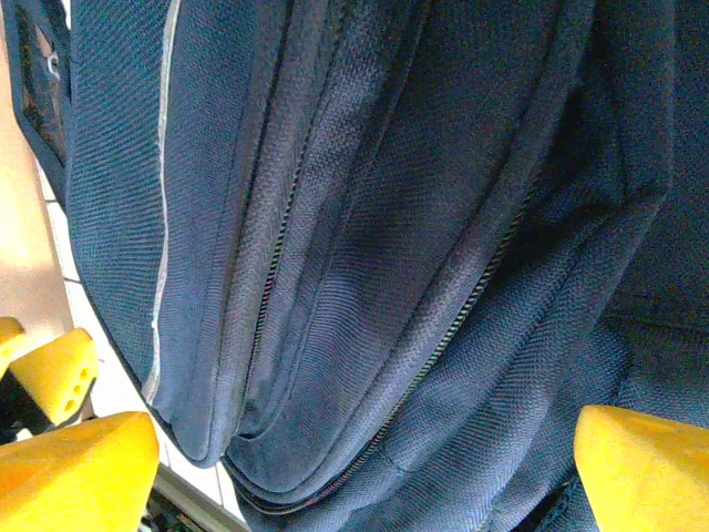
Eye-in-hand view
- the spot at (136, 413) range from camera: 8.8cm
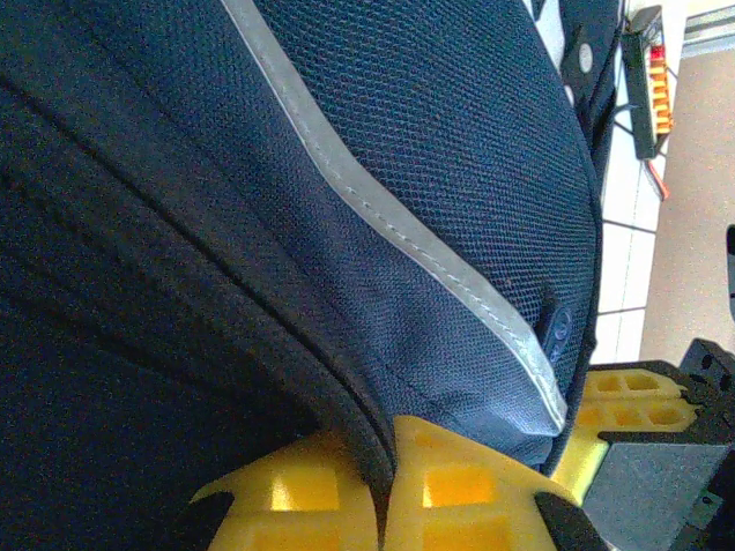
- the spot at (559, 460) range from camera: 15.9cm
